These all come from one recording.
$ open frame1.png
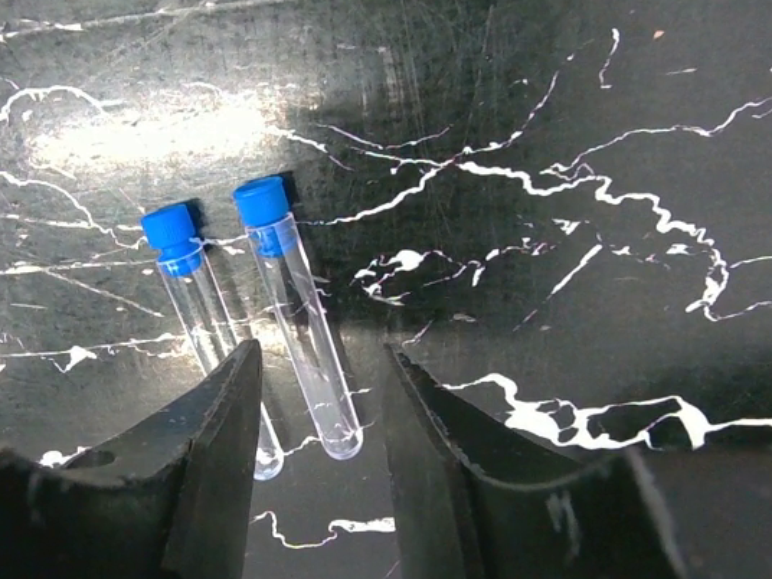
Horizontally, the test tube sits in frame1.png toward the left.
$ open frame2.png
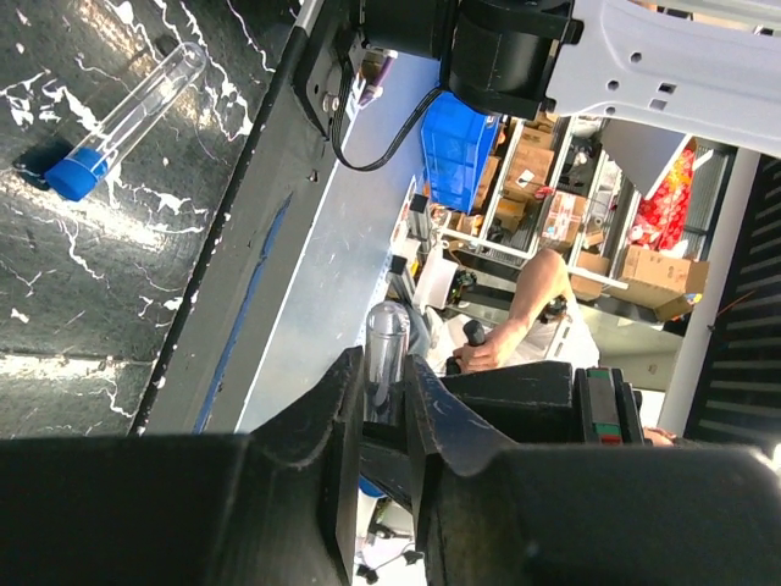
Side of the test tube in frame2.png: left.
